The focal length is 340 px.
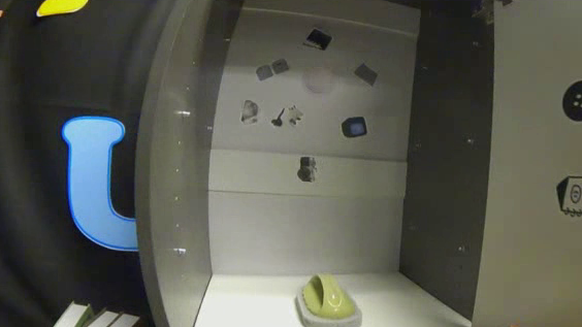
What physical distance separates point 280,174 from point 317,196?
82 mm

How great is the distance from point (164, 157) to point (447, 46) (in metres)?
0.457

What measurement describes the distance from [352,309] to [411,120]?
16.17 inches

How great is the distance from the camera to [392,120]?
1.995 ft

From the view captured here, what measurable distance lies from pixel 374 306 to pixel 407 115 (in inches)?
16.00

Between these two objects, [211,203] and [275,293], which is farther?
[211,203]

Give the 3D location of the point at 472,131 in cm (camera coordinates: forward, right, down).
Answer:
(38.0, 23.2, -5.1)

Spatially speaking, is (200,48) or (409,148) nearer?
(200,48)

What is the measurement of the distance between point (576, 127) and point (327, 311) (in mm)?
372

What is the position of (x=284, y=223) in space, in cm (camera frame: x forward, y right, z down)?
(60.3, -1.6, 12.3)

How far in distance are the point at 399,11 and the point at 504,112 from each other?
0.433m

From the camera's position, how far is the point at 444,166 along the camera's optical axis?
45.6 cm

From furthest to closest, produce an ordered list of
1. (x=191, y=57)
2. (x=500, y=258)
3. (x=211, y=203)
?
1. (x=211, y=203)
2. (x=191, y=57)
3. (x=500, y=258)

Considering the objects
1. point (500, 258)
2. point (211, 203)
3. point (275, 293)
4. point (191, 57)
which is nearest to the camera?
point (500, 258)

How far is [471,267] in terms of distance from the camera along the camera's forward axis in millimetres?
356

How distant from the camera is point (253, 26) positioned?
2.002ft

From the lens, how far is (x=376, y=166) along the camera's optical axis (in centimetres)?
60.5

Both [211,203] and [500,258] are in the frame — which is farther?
[211,203]

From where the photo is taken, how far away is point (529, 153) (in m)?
0.257

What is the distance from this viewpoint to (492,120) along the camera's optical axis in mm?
334

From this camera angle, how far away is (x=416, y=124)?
0.575 m

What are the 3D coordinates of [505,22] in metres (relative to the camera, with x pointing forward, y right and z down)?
(0.304, 0.238, -0.204)

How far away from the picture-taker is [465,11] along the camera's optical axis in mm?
413
